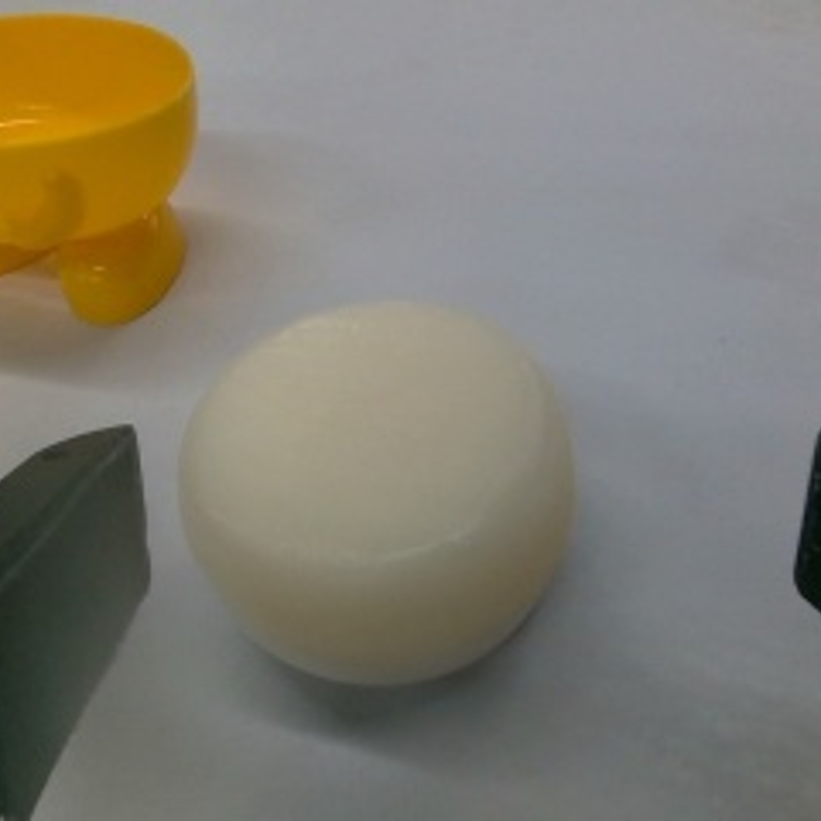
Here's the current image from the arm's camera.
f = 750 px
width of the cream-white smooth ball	62 mm
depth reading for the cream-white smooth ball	112 mm
